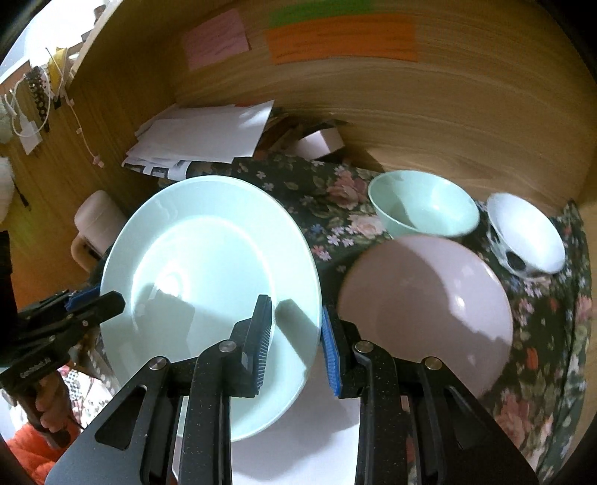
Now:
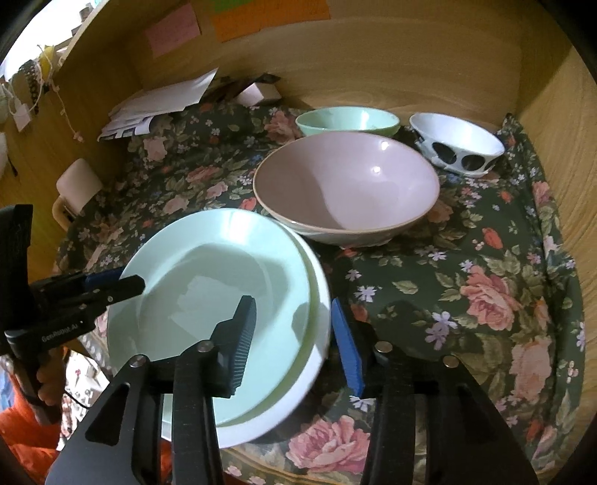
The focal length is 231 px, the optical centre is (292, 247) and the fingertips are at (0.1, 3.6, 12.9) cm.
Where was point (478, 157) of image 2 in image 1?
[543, 272]
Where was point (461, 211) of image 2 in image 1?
[515, 330]
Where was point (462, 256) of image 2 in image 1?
[504, 384]
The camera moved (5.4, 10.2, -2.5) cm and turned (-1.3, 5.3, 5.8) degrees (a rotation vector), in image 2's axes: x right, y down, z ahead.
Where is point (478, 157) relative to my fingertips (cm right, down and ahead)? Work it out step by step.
Same point in image 1: (543, 272)
Lens distortion: too large to triangulate
Estimated depth ≈ 18.8 cm
Right of the camera ≈ 21.8 cm
Down from the camera ≈ -10.5 cm
From the fingertips = (right, down, depth) − fingertips = (21.8, -10.5, 18.8) − (0.1, 3.6, 12.9) = (21.7, -14.1, 5.9) cm
Between the fingers? no
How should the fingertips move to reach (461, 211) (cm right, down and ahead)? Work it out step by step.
Same point in image 1: (515, 330)
Lens distortion: too large to triangulate
Estimated depth ≈ 19.7 cm
Right of the camera ≈ 18.2 cm
Down from the camera ≈ -3.8 cm
From the fingertips = (right, down, depth) − fingertips = (18.2, -3.8, 19.7) − (0.1, 3.6, 12.9) = (18.1, -7.4, 6.8) cm
Between the fingers? no
